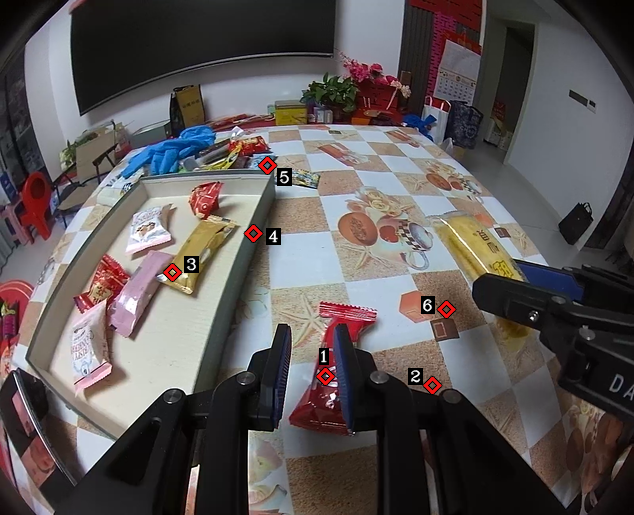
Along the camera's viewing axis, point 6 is 19 cm out.
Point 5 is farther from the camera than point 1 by 19 cm.
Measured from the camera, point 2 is 15 cm away.
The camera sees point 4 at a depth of 21 cm.
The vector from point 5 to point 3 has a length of 22 cm.
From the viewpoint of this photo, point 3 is 18 cm away.
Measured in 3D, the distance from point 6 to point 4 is 18 cm.
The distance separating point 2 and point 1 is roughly 8 cm.
